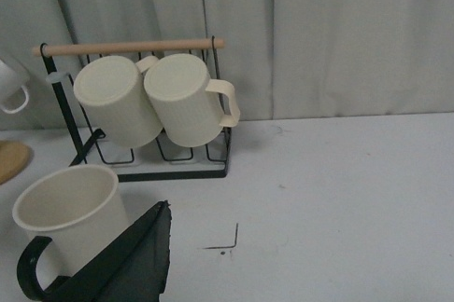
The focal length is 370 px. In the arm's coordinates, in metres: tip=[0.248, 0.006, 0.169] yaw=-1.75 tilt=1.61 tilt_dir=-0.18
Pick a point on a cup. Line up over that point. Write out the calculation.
Cup: at (181, 91)
Where the gripper would land: below the picture
Gap right in the picture ≈ -0.119 m
Gap up in the picture ≈ 0.307 m
Picture right, in the arm's axes = (cos(yaw), sin(yaw)) = (cos(-1.75), sin(-1.75)) = (-0.178, -0.984)
Picture up, in the arm's axes = (-sin(yaw), cos(yaw)) = (0.984, -0.178)
Move = gap right * picture right + gap up * picture up = -0.119 * (-0.178, -0.984) + 0.307 * (0.984, -0.178) = (0.323, 0.062) m
New position = tip + move = (0.248, 0.006) + (0.323, 0.062) = (0.571, 0.068) m
Distance to move = sqrt(0.323^2 + 0.062^2) = 0.329 m
Lined up to begin with (within 0.02 m)? 0.329 >= 0.02, so no
